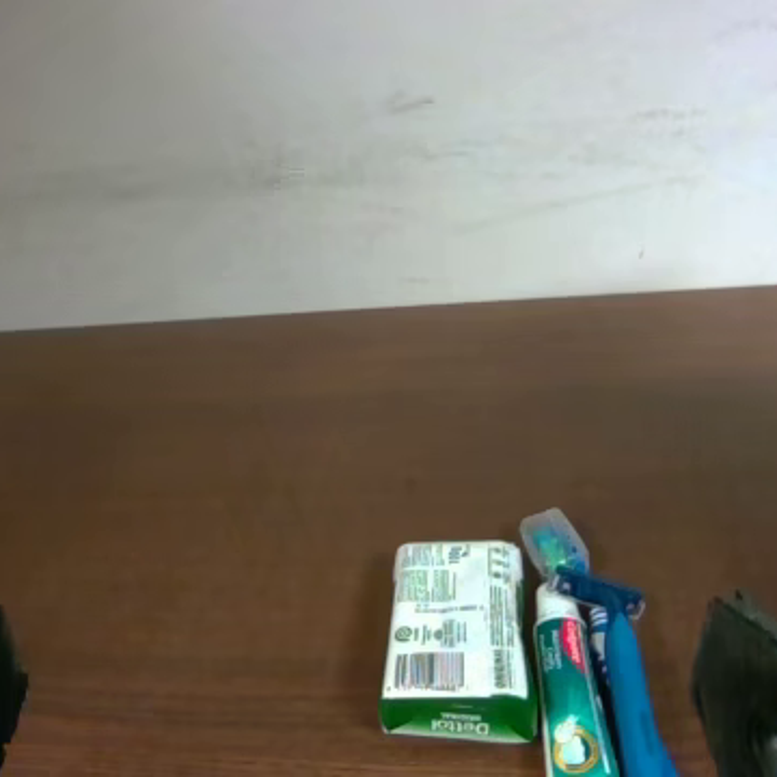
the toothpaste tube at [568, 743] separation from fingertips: 18.5 cm
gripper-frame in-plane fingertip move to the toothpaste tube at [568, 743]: 7.2 cm right and 14.4 cm down
